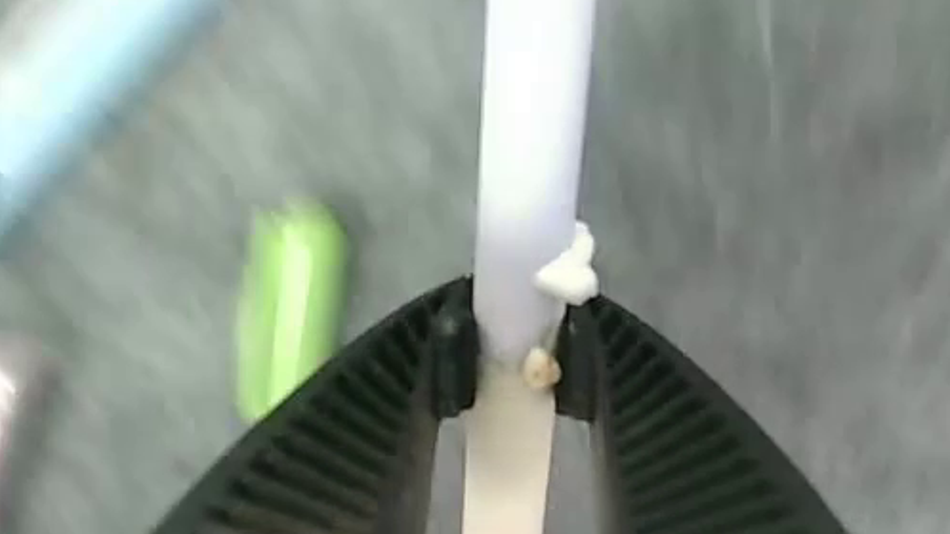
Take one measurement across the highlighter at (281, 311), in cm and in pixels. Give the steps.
Physical size: about 2.0 cm
Edge pixels: (238, 305), (340, 319)
Size in pixels = sqrt((340 - 238)^2 + (319 - 305)^2) = 103 px
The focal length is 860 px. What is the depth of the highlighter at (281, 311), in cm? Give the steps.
Depth = focal length * physical size / size in pixels = 860 * 2.0 / 103 = 16.7 cm
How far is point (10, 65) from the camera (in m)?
0.150
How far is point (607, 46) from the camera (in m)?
0.164
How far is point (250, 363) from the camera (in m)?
0.161
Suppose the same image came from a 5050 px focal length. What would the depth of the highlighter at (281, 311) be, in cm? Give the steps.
Depth = focal length * physical size / size in pixels = 5050 * 2.0 / 103 = 98.1 cm
